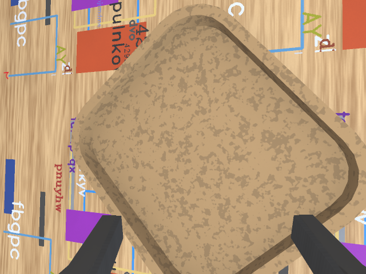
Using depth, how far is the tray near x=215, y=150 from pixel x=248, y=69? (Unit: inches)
2.3 in
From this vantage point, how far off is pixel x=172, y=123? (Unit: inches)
6.7 in
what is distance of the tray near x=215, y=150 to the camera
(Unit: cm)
16.0 cm
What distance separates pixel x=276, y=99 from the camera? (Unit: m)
0.149 m
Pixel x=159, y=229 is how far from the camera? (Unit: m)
0.171 m
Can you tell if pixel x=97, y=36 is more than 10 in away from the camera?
no
